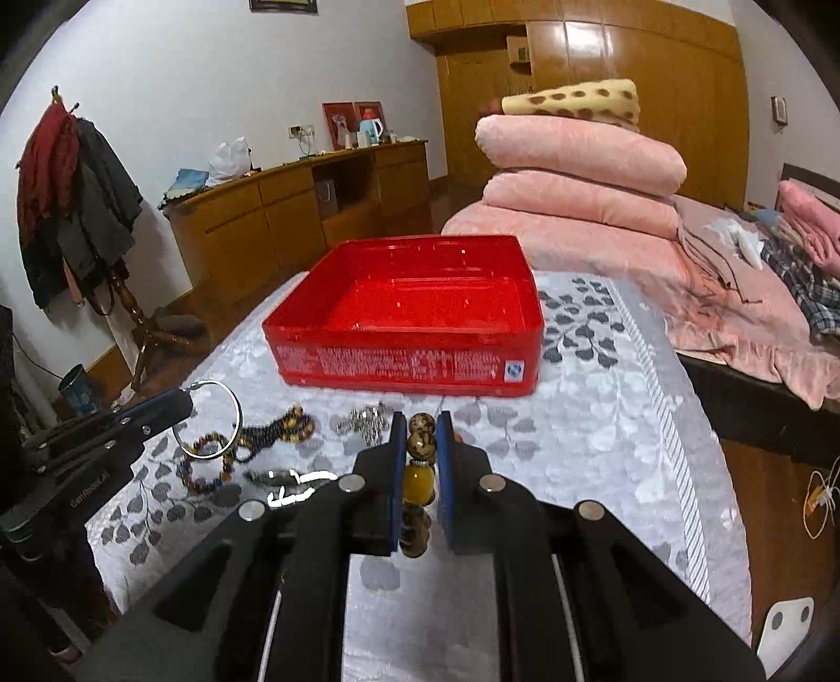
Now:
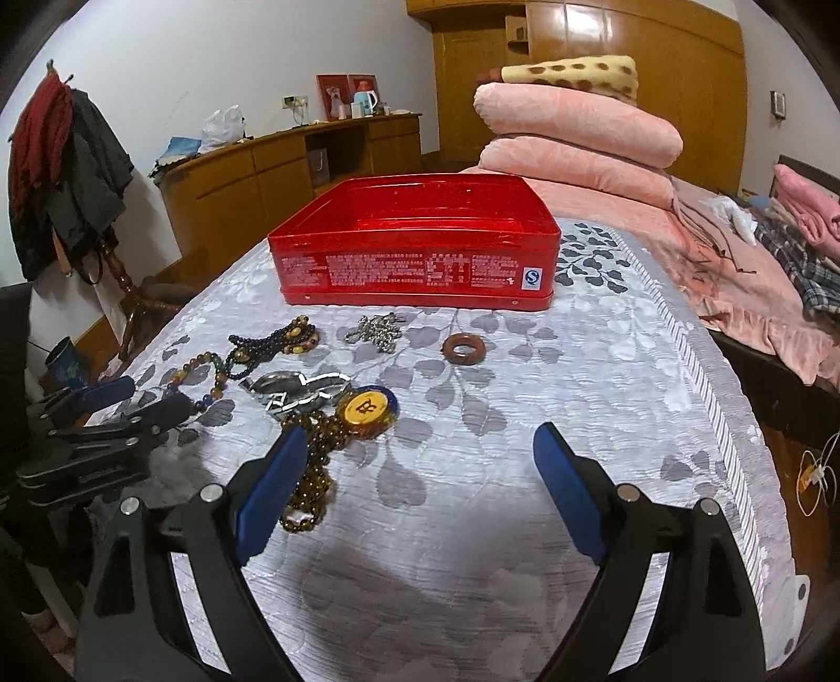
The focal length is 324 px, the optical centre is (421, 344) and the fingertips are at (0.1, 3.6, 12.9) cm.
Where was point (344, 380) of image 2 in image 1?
[333, 480]
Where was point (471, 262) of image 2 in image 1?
[454, 358]
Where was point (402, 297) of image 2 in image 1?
[391, 385]
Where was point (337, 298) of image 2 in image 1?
[331, 383]
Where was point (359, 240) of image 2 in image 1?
[346, 337]
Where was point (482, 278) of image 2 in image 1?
[465, 372]
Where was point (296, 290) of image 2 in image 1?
[292, 374]
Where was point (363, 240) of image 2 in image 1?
[349, 337]
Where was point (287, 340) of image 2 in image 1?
[284, 429]
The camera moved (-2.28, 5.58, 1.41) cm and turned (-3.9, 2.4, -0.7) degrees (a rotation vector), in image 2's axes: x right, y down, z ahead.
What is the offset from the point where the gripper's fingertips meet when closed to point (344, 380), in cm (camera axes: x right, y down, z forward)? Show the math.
In image 1: (333, 480)
Lens distortion: too large to triangulate
Estimated depth ≈ 18.8 cm
Right of the camera = (x − centre x) × depth / focal length = (344 − 421) × 18.8 / 324 = -4.5 cm
Down from the camera = (y − centre y) × depth / focal length = (380 − 344) × 18.8 / 324 = 2.1 cm
Offset = (right, down, depth) − fingertips = (-4.5, 2.1, 18.8) − (0.1, 3.6, 12.9) = (-4.6, -1.5, 5.9) cm
Would the fingertips close on that exact spot? no
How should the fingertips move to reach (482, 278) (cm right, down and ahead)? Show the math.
In image 1: (465, 372)
Lens distortion: small
With the camera's turn undone = (465, 372) rotated by (3.9, -2.4, 0.7) degrees = (451, 350)
Shift in y = 350 − 278 = 72 px
Pixels from centre = 350 − 344 = 6 px
Depth = (focal length × move down − pixels from centre × move ahead) / shift = (324 × 5.58 − 6 × 1.41) / 72 = (1807.92 − 8.46) / 72 = 1799.46 / 72 = 25.0 cm
Right of the camera = (x − centre x) × depth / focal length = (482 − 421) × 25.0 / 324 = 4.7 cm
Down from the camera = (y − centre y) × depth / focal length = (278 − 344) × 25.0 / 324 = -5.1 cm
Offset = (right, down, depth) − fingertips = (4.7, -5.1, 25.0) − (0.1, 3.6, 12.9) = (4.6, -8.7, 12.1) cm
Would the fingertips close on that exact spot? no
